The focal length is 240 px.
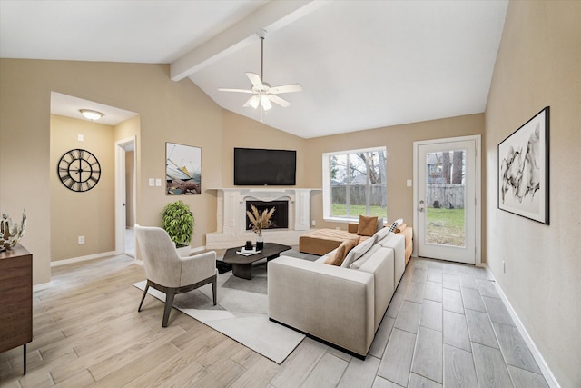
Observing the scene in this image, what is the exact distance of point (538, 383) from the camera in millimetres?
1548

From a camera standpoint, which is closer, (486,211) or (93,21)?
(93,21)

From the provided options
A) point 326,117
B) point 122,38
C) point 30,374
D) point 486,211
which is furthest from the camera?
point 326,117

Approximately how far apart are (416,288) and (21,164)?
197 inches

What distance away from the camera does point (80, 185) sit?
13.5ft

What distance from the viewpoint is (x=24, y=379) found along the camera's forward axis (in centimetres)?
156

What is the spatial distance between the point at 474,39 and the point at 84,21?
4.17m

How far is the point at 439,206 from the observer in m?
4.19

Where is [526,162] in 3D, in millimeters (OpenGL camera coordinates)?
(1974, 266, -1997)

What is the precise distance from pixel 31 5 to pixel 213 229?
3823 mm

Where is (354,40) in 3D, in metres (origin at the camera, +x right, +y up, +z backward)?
(0.77, 1.84, -2.87)

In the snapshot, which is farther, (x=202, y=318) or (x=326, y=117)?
(x=326, y=117)

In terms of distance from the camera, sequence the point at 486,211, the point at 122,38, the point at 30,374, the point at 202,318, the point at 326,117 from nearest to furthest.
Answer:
the point at 30,374, the point at 202,318, the point at 122,38, the point at 486,211, the point at 326,117

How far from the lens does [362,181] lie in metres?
5.43

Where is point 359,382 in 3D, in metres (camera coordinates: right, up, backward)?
(0.45, -1.21, -1.54)

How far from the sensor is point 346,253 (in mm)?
2398

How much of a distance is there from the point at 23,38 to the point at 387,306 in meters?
4.67

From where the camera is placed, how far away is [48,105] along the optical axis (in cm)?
298

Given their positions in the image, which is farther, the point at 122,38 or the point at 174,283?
the point at 122,38

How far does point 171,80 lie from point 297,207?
3492mm

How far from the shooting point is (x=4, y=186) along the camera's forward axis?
106 inches

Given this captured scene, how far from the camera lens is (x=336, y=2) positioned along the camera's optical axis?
2.47m

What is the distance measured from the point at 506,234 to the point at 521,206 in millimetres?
730
